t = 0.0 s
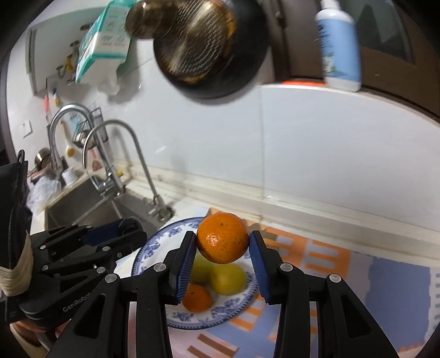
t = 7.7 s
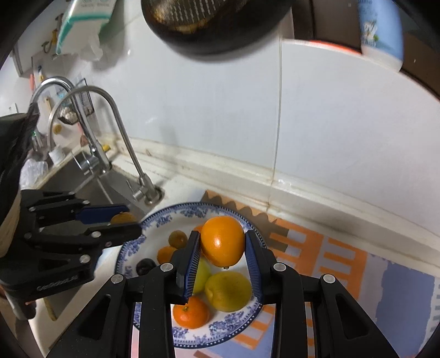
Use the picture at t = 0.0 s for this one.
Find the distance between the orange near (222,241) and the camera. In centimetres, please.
Approx. 10.7cm.
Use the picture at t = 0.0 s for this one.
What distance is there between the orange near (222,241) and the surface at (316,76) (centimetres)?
Approx. 28.9cm.
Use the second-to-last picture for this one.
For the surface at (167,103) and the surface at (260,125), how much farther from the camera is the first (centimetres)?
Approx. 7.0cm.
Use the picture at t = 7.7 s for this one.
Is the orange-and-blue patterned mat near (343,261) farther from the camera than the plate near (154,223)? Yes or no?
No.
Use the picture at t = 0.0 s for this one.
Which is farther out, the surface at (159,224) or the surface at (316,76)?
The surface at (159,224).
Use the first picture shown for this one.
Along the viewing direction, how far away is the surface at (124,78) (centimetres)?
Approx. 34.2cm.
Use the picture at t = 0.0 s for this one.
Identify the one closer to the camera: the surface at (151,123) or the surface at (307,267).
The surface at (307,267).
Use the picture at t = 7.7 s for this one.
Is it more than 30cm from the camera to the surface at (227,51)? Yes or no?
No.
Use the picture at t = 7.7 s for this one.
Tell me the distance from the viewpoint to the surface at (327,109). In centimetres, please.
Approx. 14.7cm.
